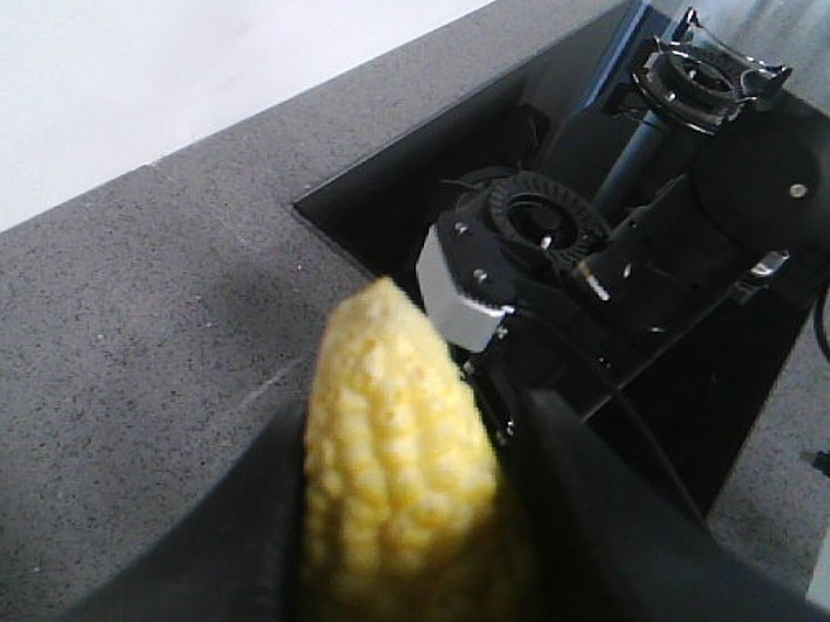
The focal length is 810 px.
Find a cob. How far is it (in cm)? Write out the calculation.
Location: (418, 581)
Endpoints: (306, 477), (504, 477)
Size in the image = 504 - 306 = 198 px
Physical size ≈ 2.2 cm
Distance from the camera = focal length * physical size / size in the image = 810 * 2.2 / 198 = 9.0 cm
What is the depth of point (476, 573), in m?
0.073
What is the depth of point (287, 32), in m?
0.714
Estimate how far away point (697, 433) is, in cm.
64.6
